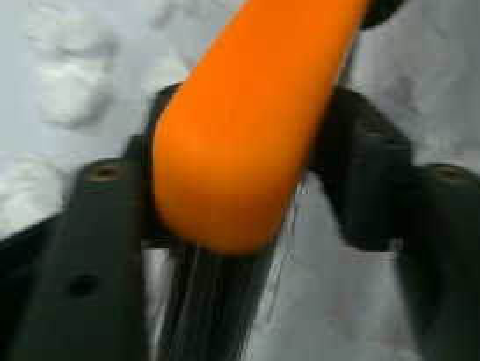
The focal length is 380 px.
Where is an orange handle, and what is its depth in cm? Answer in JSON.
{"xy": [238, 124], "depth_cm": 6.7}
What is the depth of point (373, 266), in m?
0.17
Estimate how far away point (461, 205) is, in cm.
6.7
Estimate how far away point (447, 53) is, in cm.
20.0
